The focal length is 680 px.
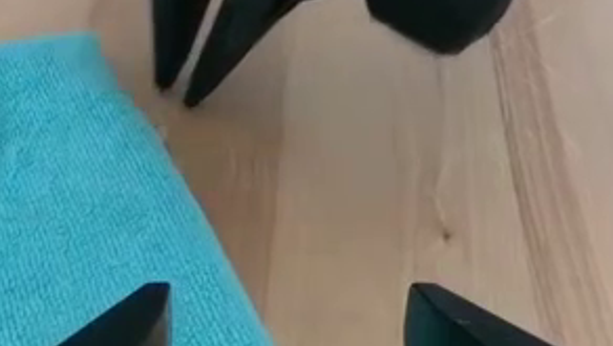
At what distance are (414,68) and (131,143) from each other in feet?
0.47

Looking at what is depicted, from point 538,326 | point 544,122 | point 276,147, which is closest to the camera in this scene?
point 538,326

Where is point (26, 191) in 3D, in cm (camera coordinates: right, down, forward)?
(-10.5, 0.7, 24.3)

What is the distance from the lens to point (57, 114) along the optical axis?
0.27m

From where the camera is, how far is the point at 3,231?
23.2cm

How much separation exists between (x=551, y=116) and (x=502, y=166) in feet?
0.15

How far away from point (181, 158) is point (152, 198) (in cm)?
2.9

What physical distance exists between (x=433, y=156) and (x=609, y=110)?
3.80 inches

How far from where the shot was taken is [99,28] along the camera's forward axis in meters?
0.32

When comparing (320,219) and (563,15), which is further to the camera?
(563,15)

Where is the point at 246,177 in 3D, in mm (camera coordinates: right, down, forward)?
(-25, 2, 272)

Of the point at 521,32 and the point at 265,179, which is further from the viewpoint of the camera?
the point at 521,32

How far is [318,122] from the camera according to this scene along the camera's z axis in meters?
0.30

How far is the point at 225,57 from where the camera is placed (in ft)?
0.88

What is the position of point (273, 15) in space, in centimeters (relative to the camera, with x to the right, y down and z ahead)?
(-1.3, -5.8, 25.3)

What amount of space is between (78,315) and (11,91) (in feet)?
0.36

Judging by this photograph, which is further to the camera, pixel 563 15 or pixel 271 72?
pixel 563 15

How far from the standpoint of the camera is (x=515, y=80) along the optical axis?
0.34m

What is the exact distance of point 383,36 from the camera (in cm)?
34.4

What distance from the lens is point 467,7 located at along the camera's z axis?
0.649 feet

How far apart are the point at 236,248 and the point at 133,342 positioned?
0.555ft

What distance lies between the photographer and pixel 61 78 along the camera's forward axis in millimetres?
279

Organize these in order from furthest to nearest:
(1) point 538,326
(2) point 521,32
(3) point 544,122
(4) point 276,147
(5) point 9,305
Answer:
(2) point 521,32, (3) point 544,122, (4) point 276,147, (1) point 538,326, (5) point 9,305
